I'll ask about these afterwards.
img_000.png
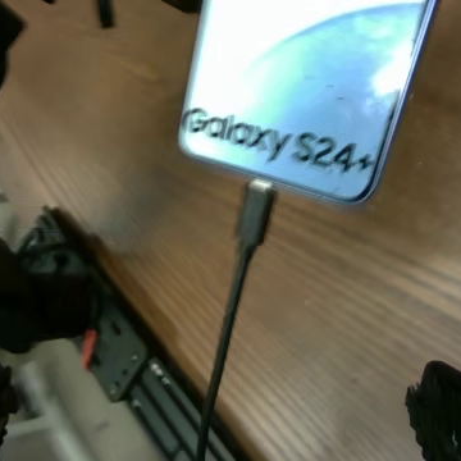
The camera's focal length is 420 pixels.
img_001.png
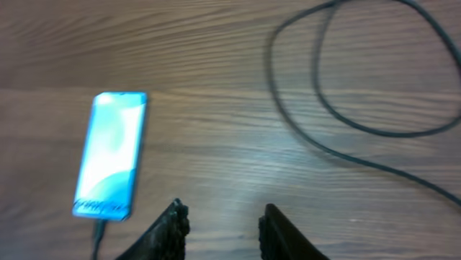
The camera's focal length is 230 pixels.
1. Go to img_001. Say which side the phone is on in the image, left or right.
Left
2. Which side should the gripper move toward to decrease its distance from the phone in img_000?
Right
